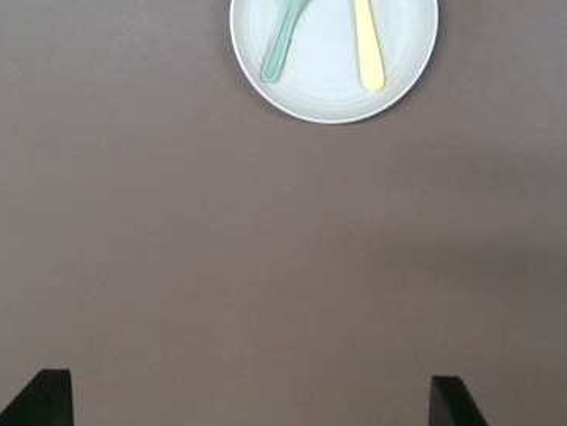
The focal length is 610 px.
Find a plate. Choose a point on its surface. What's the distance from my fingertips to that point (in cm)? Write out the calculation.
Where the fingertips would meet: pixel (251, 410), depth ~ 16.4 cm
Plate: pixel (404, 18), depth ~ 59.7 cm
Ahead = object depth - fingertip depth = 59.7 - 16.4 = 43.3 cm
Right of the fingertips ~ 12.3 cm
Down from the fingertips ~ -22.2 cm
Total distance = sqrt(ahead**2 + right**2 + down**2) = sqrt(43.3**2 + 12.3**2 + (-22.2)**2) = 50.2 cm
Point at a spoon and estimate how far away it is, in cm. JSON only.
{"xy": [288, 11], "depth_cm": 59.5}
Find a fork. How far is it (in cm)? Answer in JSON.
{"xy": [364, 18], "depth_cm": 59.2}
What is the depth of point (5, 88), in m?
0.634
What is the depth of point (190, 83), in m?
0.624
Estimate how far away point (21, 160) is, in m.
0.646
